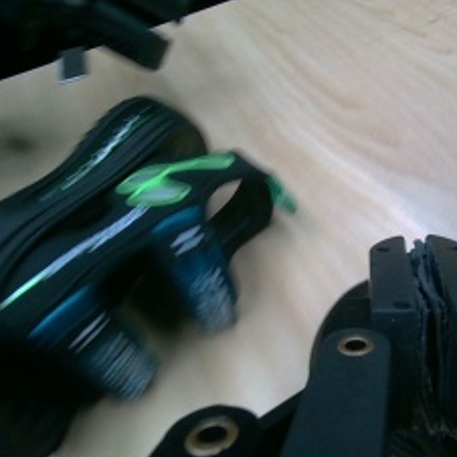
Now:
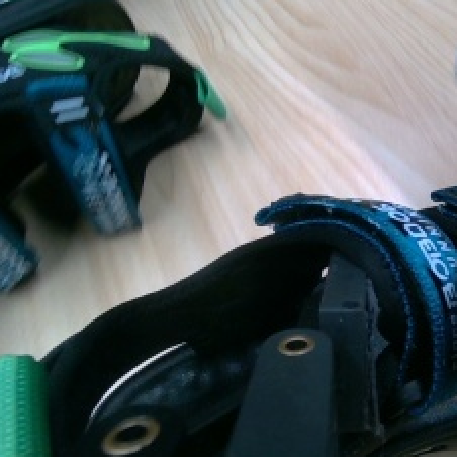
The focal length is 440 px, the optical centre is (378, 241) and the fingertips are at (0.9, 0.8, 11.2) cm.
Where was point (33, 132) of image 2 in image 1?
[155, 266]
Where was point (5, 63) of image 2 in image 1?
[126, 206]
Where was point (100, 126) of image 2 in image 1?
[211, 246]
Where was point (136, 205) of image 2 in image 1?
[234, 305]
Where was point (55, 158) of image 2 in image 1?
[175, 284]
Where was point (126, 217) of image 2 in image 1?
[228, 318]
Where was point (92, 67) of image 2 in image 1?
[196, 193]
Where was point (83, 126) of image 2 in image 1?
[199, 250]
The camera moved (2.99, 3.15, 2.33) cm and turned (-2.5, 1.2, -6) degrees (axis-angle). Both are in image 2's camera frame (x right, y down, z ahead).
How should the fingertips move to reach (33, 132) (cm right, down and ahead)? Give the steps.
Same point in image 1: (155, 266)
Lens distortion: small
Corrected for the turn = (155, 266) rotated by (2.5, -1.2, 6) degrees = (143, 223)
Shift in x = 143 - 33 = 110 px
Pixels from centre = 143 - 378 = -235 px
Depth = (focal length * move right - pixels from centre * move ahead) / shift = (440 * 2.99 - (-235) * 2.33) / 110 = (1315.6 - (-547.55)) / 110 = 1863.15 / 110 = 16.9 cm
Right of the camera: about -13.4 cm
Down from the camera: about -4.3 cm
Offset = (right, down, depth) - fingertips = (-13.4, -4.3, 16.9) - (0.9, 0.8, 11.2) = (-14.3, -5.1, 5.7) cm
Between the fingers? no
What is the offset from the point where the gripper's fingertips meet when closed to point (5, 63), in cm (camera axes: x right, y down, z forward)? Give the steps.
Same point in image 1: (126, 206)
Lens distortion: small
Corrected for the turn = (126, 206) rotated by (2.5, -1.2, 6) degrees = (118, 159)
Shift in x = 118 - 5 = 113 px
Pixels from centre = 118 - 378 = -260 px
Depth = (focal length * move right - pixels from centre * move ahead) / shift = (440 * 2.99 - (-260) * 2.33) / 113 = (1315.6 - (-605.8)) / 113 = 1921.4 / 113 = 17.0 cm
Right of the camera = (x - centre x) * depth / focal length = (5 - 378) * 17.0 / 440 = -14.4 cm
Down from the camera = (y - centre y) * depth / focal length = (63 - 241) * 17.0 / 440 = -6.9 cm
Offset = (right, down, depth) - fingertips = (-14.4, -6.9, 17.0) - (0.9, 0.8, 11.2) = (-15.3, -7.7, 5.8) cm
Between the fingers? no
